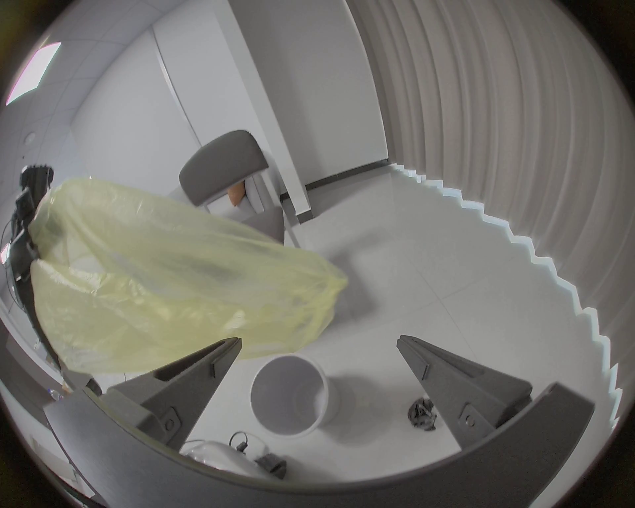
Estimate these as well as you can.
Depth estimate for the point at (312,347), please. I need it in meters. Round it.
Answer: 0.66 m
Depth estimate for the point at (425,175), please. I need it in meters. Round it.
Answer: 1.32 m
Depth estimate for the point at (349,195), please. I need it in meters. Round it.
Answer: 1.59 m
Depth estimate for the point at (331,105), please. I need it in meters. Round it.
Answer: 1.45 m
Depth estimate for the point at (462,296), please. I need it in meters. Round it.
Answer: 0.58 m
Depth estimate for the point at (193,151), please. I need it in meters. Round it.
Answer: 1.49 m
